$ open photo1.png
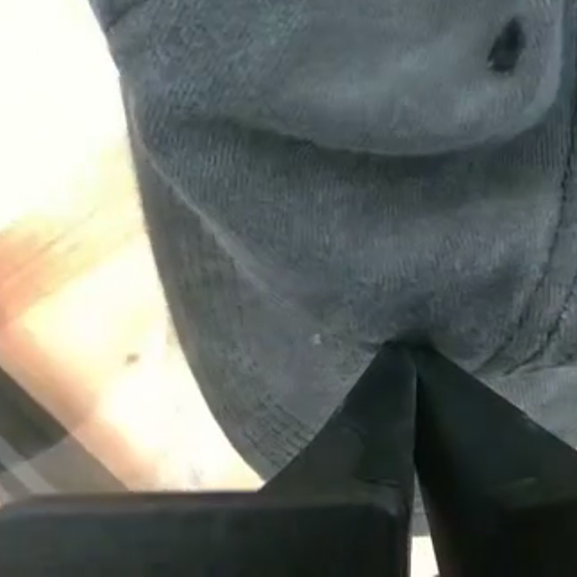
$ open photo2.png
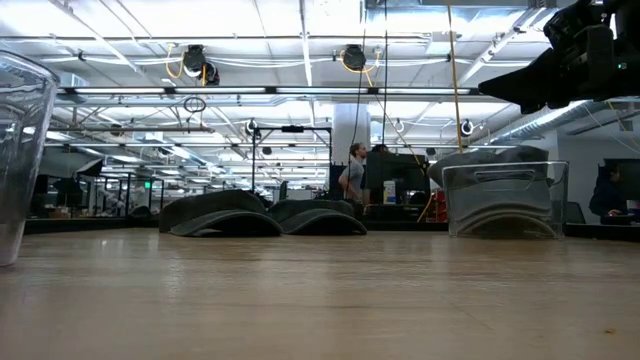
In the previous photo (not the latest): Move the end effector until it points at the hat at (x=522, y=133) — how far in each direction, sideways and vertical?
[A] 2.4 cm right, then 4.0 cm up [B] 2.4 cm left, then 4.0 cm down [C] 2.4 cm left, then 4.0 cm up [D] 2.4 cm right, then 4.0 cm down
[A]
